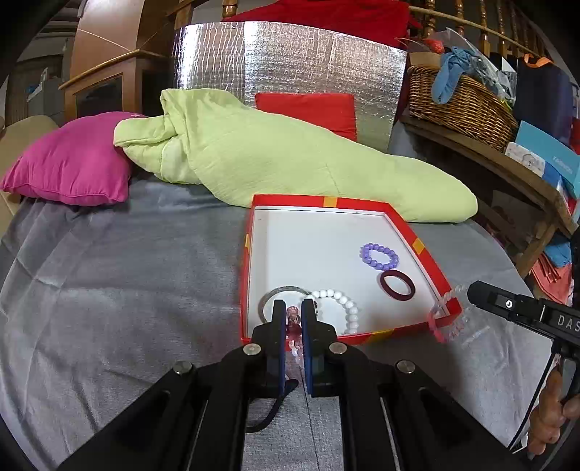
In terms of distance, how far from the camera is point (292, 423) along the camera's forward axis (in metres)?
0.145

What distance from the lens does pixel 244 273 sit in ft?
0.794

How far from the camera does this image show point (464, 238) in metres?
0.416

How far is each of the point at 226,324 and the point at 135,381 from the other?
0.117 metres

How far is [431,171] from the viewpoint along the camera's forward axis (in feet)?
1.461

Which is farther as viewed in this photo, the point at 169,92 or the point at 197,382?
the point at 169,92

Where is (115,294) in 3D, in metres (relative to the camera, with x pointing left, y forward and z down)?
(0.220, 0.214, 0.058)

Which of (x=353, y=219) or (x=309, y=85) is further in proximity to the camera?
(x=309, y=85)

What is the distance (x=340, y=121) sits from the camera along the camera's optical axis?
0.768 meters

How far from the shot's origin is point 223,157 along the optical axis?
337 millimetres

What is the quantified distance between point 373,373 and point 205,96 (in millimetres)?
536

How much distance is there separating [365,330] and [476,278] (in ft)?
0.942

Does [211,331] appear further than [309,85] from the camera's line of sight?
No

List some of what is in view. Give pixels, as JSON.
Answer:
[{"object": "white bead bracelet", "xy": [345, 302]}, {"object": "silver bangle", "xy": [281, 290]}, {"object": "purple bead bracelet", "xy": [379, 256]}, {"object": "dark red ring", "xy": [397, 284]}, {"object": "pink beaded bracelet", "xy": [294, 324]}, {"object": "clear pink bracelet", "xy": [448, 319]}]

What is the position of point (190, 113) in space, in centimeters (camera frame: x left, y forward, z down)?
(18.7, 33.2, -25.4)

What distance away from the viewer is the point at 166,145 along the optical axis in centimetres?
33.2

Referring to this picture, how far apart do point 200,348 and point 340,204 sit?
0.329m

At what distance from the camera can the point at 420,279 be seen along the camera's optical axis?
28.4 cm
